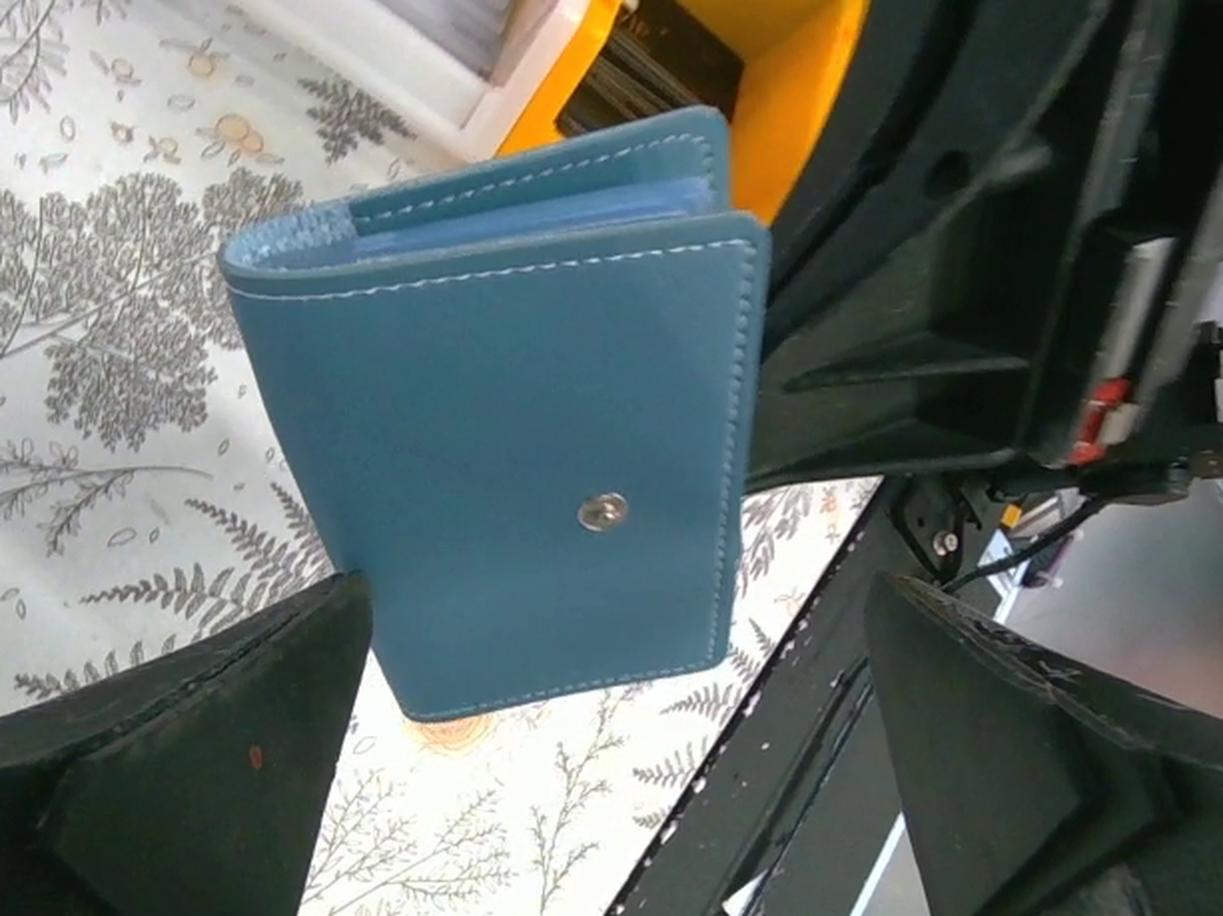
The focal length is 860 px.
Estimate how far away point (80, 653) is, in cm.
26.6
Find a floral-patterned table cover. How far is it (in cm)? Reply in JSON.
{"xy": [46, 517], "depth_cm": 26.6}
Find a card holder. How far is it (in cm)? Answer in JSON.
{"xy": [497, 314], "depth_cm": 11.9}
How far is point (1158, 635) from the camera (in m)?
0.655
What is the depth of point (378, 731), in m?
0.315
